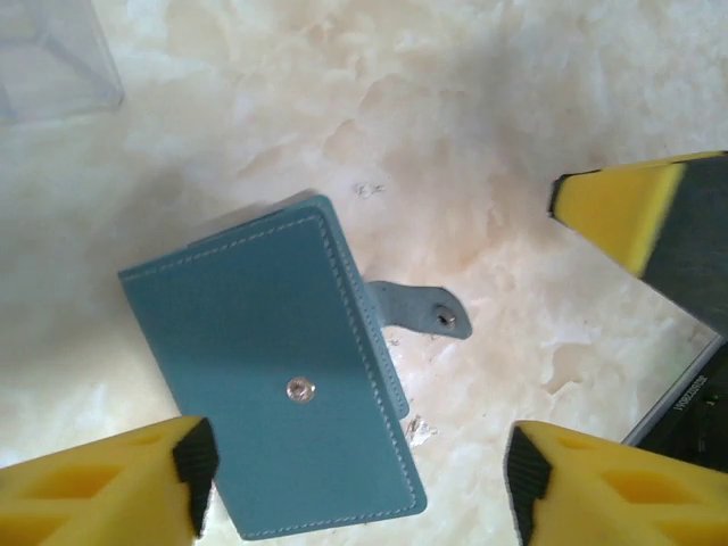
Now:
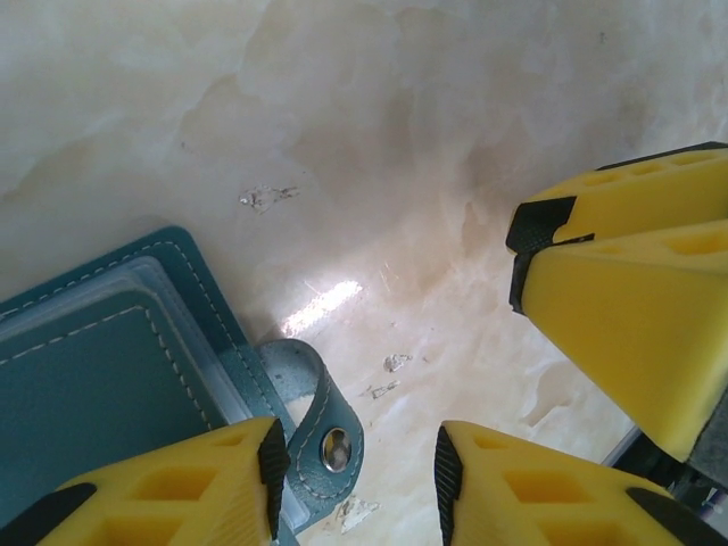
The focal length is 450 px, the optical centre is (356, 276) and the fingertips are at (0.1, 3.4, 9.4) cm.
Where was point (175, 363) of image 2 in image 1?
[333, 258]
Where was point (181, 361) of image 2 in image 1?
[336, 257]
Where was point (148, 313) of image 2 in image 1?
[321, 222]
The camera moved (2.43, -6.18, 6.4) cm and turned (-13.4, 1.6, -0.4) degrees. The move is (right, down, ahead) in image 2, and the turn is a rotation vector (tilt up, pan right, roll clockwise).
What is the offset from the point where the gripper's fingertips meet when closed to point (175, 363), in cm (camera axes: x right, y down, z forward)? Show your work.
In image 1: (333, 258)
Lens distortion: small
With the camera's turn undone = (333, 258) rotated by (13.4, -1.6, 0.4) degrees = (320, 149)
Shift in y = 149 - 363 = -214 px
Pixels from centre = 149 - 276 = -127 px
Depth = (focal length * move down - pixels from centre * move ahead) / shift = (450 * (-6.18) - (-127) * 6.4) / (-214) = (-2781 - (-812.8)) / (-214) = -1968.2 / (-214) = 9.2 cm
Right of the camera = (x - centre x) * depth / focal length = (175 - 356) * 9.2 / 450 = -3.7 cm
Down from the camera = (y - centre y) * depth / focal length = (363 - 276) * 9.2 / 450 = 1.8 cm
From the fingertips = (right, down, depth) - fingertips = (-3.7, 1.8, 9.2) - (0.1, 3.4, 9.4) = (-3.8, -1.6, -0.2) cm
Between the fingers? maybe
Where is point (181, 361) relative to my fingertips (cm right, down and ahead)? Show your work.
In image 1: (336, 257)
Lens distortion: small
With the camera's turn undone = (336, 257) rotated by (13.4, -1.6, 0.4) degrees = (323, 148)
Shift in y = 148 - 361 = -213 px
Pixels from centre = 148 - 276 = -128 px
Depth = (focal length * move down - pixels from centre * move ahead) / shift = (450 * (-6.18) - (-128) * 6.4) / (-213) = (-2781 - (-819.2)) / (-213) = -1961.8 / (-213) = 9.2 cm
Right of the camera = (x - centre x) * depth / focal length = (181 - 356) * 9.2 / 450 = -3.6 cm
Down from the camera = (y - centre y) * depth / focal length = (361 - 276) * 9.2 / 450 = 1.7 cm
From the fingertips = (right, down, depth) - fingertips = (-3.6, 1.7, 9.2) - (0.1, 3.4, 9.4) = (-3.7, -1.7, -0.2) cm
Between the fingers? maybe
